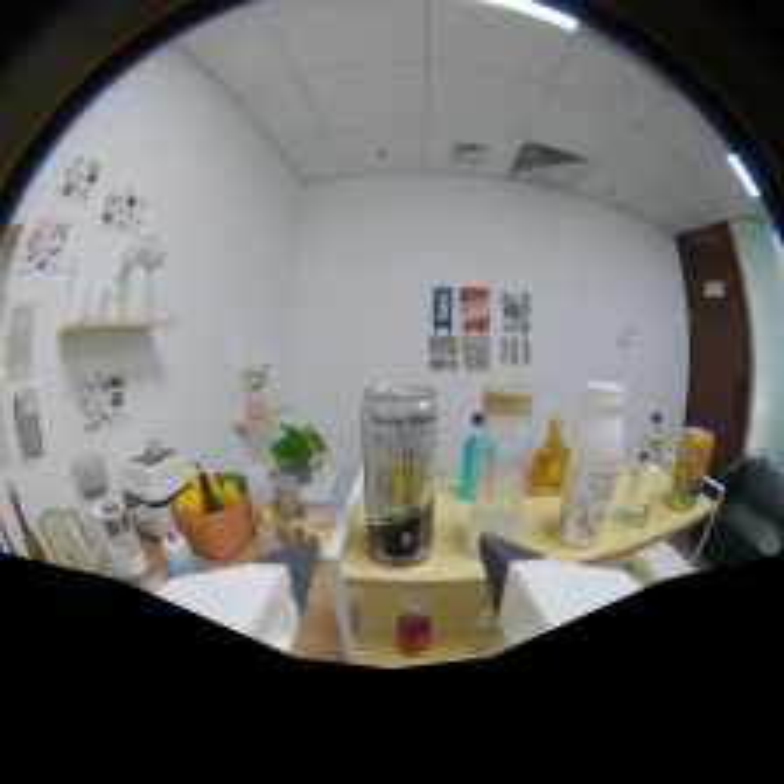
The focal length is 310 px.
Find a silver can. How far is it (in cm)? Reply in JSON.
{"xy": [397, 421], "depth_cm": 19.7}
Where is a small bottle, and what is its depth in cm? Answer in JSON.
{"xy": [547, 467], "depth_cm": 32.2}
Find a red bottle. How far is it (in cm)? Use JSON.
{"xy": [414, 628], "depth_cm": 25.1}
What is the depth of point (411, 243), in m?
1.903
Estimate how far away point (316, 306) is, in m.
2.009
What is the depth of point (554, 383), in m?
1.969
